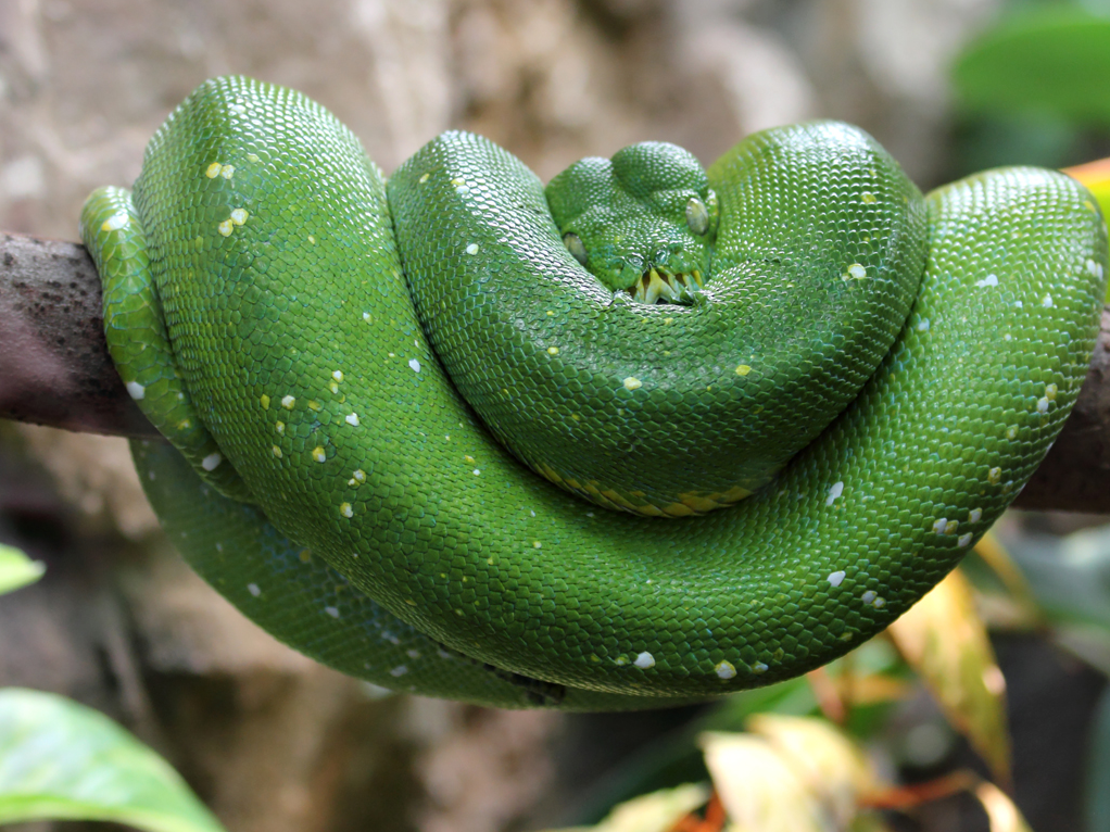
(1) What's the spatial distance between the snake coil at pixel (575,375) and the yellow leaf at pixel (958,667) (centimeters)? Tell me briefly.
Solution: Best guess: 17.3 cm.
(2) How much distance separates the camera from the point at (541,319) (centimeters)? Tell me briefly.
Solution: 23.5 cm.
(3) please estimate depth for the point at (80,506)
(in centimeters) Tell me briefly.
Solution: Looks like 36.8 cm.
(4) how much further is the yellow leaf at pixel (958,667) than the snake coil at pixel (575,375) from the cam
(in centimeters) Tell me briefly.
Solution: Something like 10.7 cm.
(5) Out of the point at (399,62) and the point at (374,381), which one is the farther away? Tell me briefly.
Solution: I think the point at (399,62).
